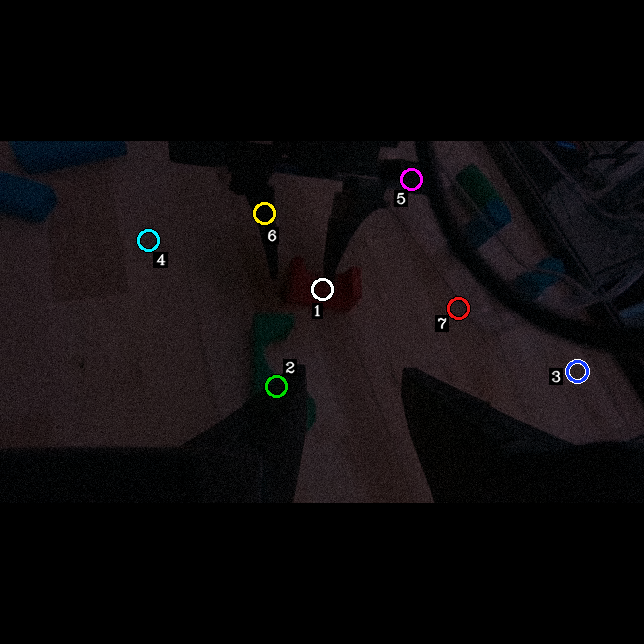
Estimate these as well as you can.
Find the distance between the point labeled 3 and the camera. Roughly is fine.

Approx. 0.36 m

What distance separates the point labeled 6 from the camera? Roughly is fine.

Approx. 0.23 m

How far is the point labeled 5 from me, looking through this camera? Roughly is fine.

Approx. 0.23 m

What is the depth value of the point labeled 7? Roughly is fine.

Approx. 0.34 m

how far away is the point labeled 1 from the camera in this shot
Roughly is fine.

Approx. 0.28 m

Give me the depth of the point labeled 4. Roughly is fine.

Approx. 0.26 m

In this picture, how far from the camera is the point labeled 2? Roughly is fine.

Approx. 0.09 m

